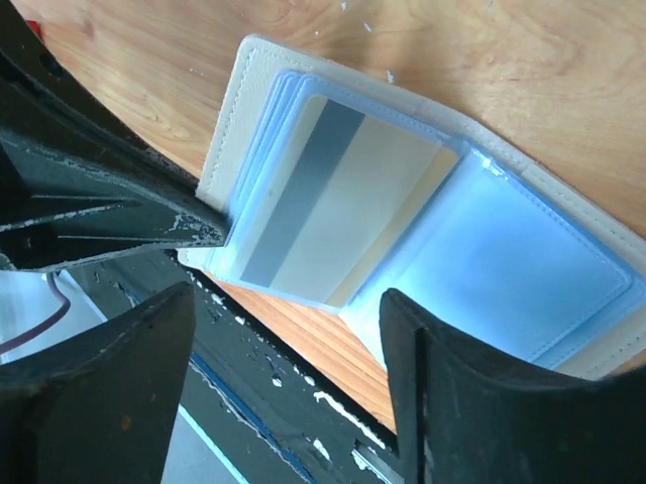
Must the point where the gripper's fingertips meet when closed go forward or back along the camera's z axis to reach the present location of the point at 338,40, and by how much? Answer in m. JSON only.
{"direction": "forward", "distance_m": 0.023}

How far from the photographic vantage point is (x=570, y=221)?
135mm

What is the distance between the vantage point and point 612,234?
5.09 inches

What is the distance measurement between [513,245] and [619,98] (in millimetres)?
52

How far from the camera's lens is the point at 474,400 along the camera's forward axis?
67mm

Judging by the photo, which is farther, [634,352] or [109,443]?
[634,352]

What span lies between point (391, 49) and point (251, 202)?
0.249ft

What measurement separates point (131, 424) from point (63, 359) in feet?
0.07

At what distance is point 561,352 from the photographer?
0.476 ft

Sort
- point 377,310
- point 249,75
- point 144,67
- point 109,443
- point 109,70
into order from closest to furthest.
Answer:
point 109,443 < point 249,75 < point 377,310 < point 144,67 < point 109,70

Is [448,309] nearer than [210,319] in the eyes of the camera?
Yes

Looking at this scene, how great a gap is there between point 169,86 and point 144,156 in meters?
0.13

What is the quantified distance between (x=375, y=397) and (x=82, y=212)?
149 mm

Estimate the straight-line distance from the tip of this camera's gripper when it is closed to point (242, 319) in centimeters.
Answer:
12.2

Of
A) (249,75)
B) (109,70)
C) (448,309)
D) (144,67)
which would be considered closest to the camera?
(249,75)

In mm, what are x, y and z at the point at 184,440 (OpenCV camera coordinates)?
(-113, 162, 347)

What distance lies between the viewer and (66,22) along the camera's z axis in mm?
319

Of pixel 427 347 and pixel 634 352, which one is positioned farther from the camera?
pixel 634 352

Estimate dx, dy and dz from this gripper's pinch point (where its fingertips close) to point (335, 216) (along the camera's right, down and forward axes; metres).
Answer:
(0.017, -0.027, 0.010)

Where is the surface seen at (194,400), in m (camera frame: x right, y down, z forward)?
(-0.096, 0.118, 0.319)

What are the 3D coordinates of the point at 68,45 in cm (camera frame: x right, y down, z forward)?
(-19.9, -15.3, 32.5)

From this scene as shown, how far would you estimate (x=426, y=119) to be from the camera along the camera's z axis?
5.72 inches

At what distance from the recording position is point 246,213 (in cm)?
15.6

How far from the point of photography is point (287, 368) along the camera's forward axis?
24.4 centimetres

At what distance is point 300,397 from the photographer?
24.3 cm

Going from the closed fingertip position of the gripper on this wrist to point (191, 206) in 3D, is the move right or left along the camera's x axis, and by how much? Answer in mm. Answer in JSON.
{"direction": "left", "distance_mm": 34}

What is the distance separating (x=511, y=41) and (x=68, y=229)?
0.17 metres
